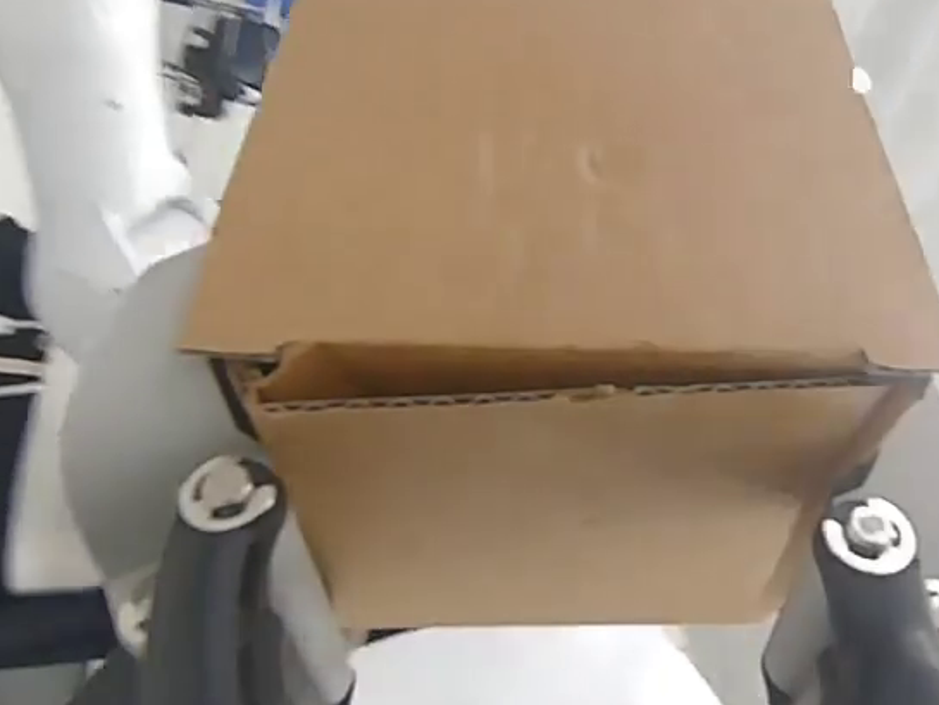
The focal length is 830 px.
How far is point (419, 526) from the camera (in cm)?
11.3
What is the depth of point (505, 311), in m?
0.091
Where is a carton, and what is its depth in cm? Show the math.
Pixel: (564, 262)
Edges: (197, 288), (936, 288)
Apparent size = 936 - 197 = 739 px
True size ~ 8.5 cm
Distance from the camera = focal length * true size / apparent size = 830 * 8.5 / 739 = 9.5 cm
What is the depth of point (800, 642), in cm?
9.4
